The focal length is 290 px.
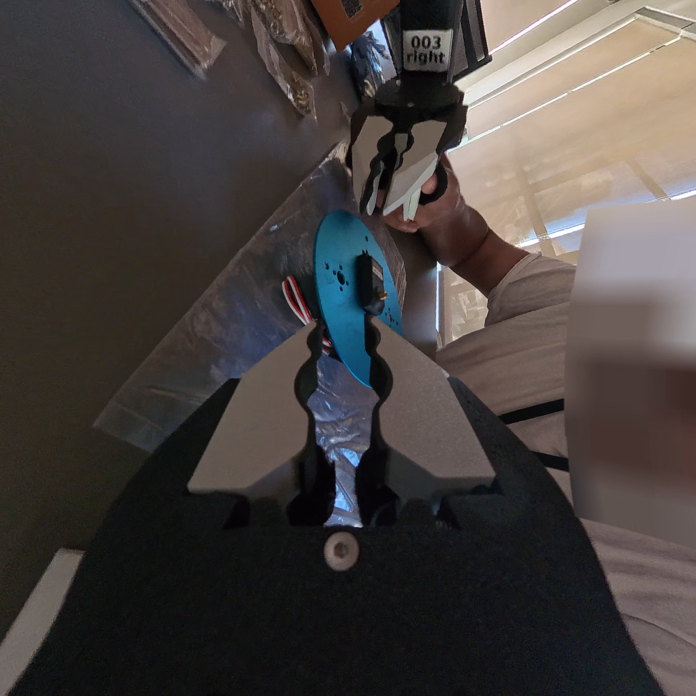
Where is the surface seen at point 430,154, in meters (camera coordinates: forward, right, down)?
(0.213, 0.060, -0.141)

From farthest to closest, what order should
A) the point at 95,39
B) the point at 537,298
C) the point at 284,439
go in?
the point at 537,298, the point at 95,39, the point at 284,439

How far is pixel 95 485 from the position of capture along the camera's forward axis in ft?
0.288

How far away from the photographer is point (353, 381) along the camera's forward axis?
22.8 cm

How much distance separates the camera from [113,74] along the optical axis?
4.38 inches

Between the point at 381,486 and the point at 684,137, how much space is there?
350.4 centimetres

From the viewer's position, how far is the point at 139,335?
0.344 ft

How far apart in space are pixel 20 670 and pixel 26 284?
97 millimetres

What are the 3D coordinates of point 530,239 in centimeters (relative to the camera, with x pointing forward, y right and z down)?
(236.3, 148.0, -87.8)

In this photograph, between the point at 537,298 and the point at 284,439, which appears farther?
the point at 537,298

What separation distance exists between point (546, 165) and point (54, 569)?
12.398 ft

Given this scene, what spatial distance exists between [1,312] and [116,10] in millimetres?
130

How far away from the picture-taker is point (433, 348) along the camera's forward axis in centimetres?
45.2

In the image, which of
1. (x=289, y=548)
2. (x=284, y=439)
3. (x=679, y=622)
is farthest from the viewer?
(x=679, y=622)

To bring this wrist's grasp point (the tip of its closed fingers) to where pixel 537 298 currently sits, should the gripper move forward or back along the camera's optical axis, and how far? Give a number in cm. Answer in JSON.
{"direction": "forward", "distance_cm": 30.5}

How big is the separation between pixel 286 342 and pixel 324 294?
0.050m

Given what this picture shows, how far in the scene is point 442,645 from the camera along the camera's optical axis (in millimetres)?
40

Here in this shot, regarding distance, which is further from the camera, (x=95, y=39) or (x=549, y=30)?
(x=549, y=30)

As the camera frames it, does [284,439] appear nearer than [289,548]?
No

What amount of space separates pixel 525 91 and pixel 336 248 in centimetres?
552.4

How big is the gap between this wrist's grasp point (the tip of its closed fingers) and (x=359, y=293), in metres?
0.043

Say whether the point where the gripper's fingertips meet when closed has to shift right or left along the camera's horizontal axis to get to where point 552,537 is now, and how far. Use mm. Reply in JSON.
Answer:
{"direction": "right", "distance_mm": 39}

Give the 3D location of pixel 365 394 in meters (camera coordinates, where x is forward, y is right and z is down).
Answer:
(0.241, 0.015, 0.039)

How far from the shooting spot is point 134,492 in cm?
6.2

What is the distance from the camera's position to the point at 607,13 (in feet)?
12.565

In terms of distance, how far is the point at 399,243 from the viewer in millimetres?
393

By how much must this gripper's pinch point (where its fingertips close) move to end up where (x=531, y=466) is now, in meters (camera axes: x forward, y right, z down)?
(-0.085, 0.043, 0.042)
